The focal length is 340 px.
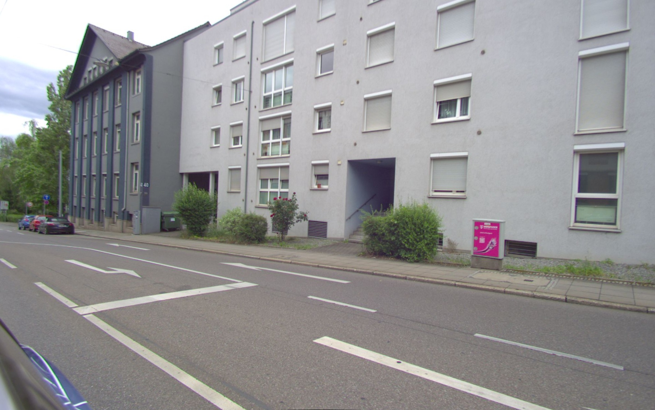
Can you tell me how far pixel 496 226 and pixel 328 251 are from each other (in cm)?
616

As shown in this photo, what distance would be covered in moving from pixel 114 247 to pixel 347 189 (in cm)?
1138

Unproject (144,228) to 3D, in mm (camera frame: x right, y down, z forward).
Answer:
(-12570, 1704, 23975)

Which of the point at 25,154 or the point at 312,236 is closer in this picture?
the point at 312,236

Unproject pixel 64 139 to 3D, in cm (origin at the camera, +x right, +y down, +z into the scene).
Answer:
(-3429, -828, 4533)

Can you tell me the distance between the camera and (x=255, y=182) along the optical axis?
20.0 metres

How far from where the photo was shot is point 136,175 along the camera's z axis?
89.4 ft

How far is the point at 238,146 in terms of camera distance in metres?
21.6

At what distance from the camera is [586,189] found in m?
10.1

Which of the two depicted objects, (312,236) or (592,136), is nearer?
(592,136)

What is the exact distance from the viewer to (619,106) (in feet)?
31.4

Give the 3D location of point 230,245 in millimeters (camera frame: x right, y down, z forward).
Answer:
(-4349, 1911, 16017)

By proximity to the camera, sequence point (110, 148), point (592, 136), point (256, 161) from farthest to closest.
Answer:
point (110, 148) > point (256, 161) > point (592, 136)

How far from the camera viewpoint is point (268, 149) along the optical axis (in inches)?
779

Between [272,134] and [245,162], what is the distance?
8.60 feet

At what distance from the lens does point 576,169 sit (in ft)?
33.4

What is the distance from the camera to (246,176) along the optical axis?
20.6 meters

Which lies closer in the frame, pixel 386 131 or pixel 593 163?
pixel 593 163

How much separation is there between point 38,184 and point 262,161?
4224 cm

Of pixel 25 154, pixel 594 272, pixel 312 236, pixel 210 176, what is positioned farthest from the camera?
pixel 25 154

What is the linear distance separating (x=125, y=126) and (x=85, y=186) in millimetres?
12567

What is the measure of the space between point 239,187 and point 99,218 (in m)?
17.7

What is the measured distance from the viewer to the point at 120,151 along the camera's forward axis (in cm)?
2718
